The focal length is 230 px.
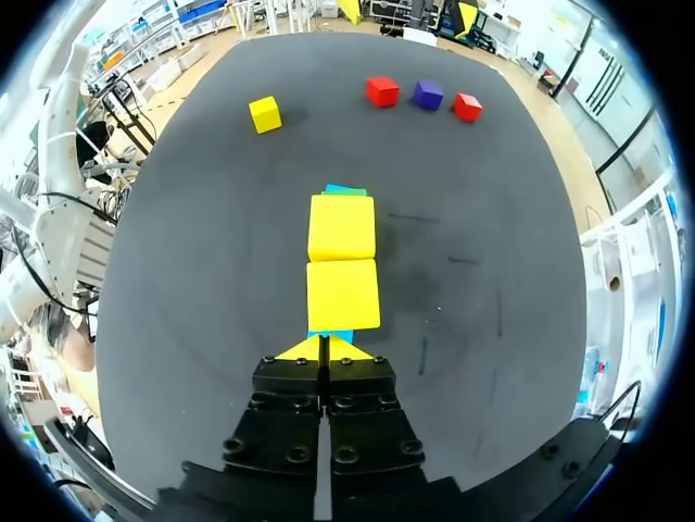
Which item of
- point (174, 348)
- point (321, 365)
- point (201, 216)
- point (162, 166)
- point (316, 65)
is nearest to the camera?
point (321, 365)

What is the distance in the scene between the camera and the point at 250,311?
0.180 m

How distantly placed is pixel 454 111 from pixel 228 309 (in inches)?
14.85

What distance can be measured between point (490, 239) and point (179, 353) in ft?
1.072

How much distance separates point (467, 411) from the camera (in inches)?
5.81

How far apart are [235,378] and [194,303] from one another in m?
0.077

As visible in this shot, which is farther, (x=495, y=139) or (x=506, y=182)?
(x=495, y=139)

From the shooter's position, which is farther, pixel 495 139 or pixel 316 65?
pixel 316 65

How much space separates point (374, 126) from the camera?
239 millimetres

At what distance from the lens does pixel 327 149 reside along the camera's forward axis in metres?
0.228

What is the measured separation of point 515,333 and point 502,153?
234 mm

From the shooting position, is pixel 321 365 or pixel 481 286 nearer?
pixel 321 365

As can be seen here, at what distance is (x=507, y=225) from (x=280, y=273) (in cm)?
24.4

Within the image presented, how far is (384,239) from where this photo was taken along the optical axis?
0.647 ft

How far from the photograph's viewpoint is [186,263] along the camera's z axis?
0.192m

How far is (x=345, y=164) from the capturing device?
8.71 inches

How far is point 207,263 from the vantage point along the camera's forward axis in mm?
192

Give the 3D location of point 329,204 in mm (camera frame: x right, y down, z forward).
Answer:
(-2, -23, 108)

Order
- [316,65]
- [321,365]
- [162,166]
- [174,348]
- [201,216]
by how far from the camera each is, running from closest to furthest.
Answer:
[321,365], [174,348], [201,216], [162,166], [316,65]

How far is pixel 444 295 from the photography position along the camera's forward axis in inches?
7.15

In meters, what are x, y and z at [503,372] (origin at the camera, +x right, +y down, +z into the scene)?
(0.168, 0.117, 0.156)

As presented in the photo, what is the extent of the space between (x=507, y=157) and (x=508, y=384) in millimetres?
287

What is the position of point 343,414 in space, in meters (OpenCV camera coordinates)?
(0.004, 0.052, 0.061)
